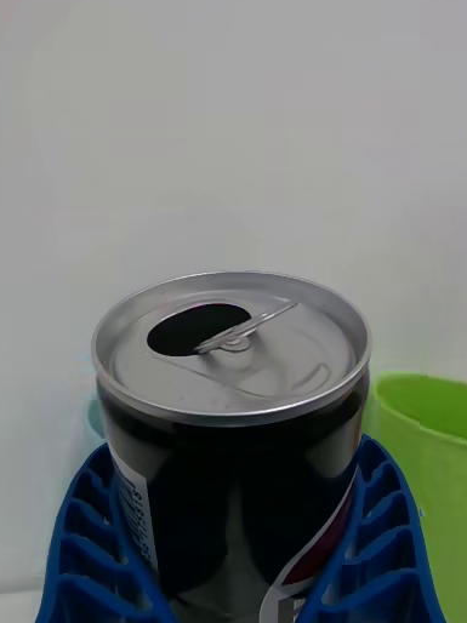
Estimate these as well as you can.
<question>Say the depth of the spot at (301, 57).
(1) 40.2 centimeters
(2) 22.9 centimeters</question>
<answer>1</answer>
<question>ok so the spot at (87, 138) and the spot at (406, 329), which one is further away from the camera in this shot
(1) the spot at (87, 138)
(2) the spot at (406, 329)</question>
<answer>2</answer>
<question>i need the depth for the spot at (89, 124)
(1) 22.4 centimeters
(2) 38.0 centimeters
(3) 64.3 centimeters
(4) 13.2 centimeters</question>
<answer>2</answer>
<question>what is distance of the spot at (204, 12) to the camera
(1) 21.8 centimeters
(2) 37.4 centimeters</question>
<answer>2</answer>
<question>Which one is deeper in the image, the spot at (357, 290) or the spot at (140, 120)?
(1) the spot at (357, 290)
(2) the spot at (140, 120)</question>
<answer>1</answer>
